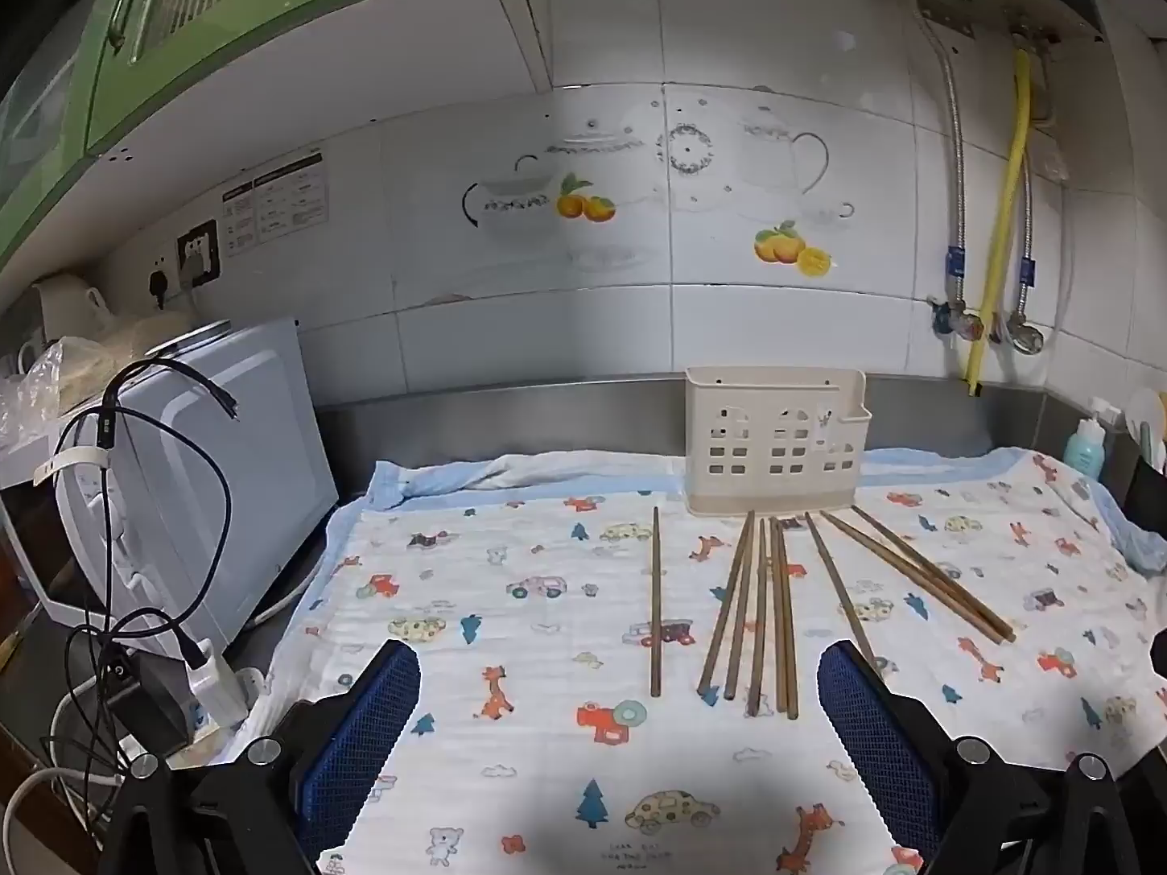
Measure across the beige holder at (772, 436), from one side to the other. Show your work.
Physical span ≈ 15.4 cm
Edges: (778, 367), (778, 512)
Span in pixels = 512 - 367 = 145 px
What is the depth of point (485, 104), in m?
0.407
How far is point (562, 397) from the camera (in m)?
0.565
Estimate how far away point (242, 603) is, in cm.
36.0
